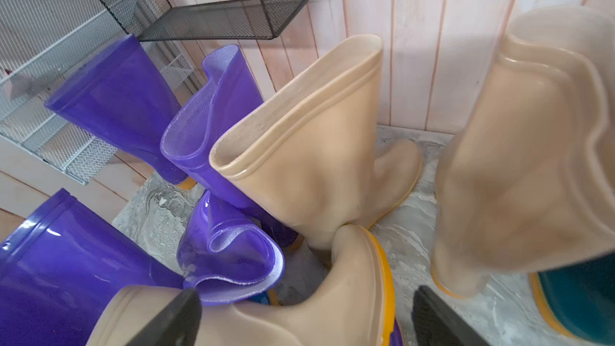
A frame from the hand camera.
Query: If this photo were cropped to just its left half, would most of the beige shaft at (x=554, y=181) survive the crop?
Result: No
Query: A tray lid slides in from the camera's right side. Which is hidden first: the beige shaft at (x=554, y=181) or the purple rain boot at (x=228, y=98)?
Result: The beige shaft
